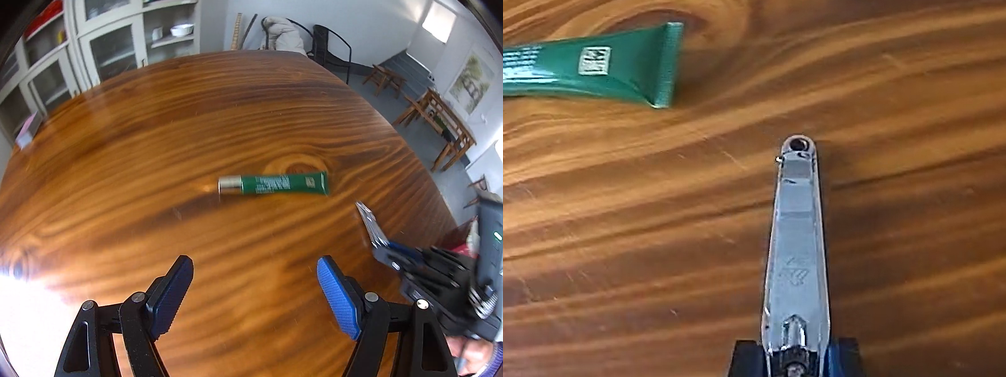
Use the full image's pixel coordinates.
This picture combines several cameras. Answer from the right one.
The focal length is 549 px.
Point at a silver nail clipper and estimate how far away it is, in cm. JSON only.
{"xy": [794, 251], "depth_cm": 13.3}
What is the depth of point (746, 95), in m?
0.173
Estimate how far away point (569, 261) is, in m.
0.155
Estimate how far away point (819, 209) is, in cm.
14.1
